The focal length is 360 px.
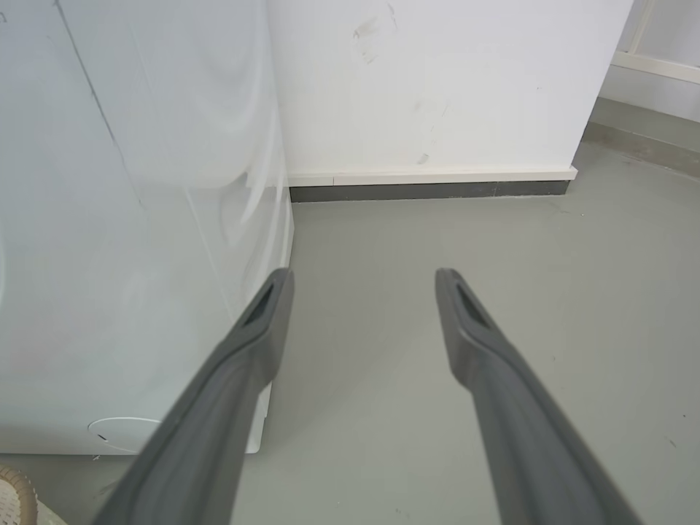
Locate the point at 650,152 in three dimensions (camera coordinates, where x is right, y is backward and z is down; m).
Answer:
(0.884, -1.012, -0.324)

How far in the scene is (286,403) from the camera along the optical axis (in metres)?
0.524

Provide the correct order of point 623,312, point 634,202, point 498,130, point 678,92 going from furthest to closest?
point 678,92, point 634,202, point 498,130, point 623,312

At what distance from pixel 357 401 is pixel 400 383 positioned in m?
0.070

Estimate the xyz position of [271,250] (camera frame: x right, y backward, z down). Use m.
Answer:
(-0.124, -0.573, -0.020)

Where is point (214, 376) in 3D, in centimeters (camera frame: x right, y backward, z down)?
(-2.8, -7.6, 2.4)

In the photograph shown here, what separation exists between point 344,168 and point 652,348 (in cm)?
69.0

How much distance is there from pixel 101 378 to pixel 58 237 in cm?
16.4

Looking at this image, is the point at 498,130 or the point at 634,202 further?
the point at 634,202

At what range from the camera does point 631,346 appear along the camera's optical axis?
57.0cm

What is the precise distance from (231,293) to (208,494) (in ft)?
1.013

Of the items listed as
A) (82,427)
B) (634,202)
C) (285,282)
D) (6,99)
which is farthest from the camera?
(634,202)

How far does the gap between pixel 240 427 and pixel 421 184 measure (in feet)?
2.810

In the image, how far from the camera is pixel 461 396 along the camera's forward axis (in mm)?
523

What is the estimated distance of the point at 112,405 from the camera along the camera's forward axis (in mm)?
348

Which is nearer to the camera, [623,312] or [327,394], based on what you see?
[327,394]

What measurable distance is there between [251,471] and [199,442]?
469 millimetres

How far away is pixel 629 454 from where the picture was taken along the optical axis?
44.9 centimetres

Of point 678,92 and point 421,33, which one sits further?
point 678,92

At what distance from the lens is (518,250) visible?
2.487ft

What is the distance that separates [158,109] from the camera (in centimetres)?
21.8

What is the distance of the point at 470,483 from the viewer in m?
0.438

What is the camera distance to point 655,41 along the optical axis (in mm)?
1006
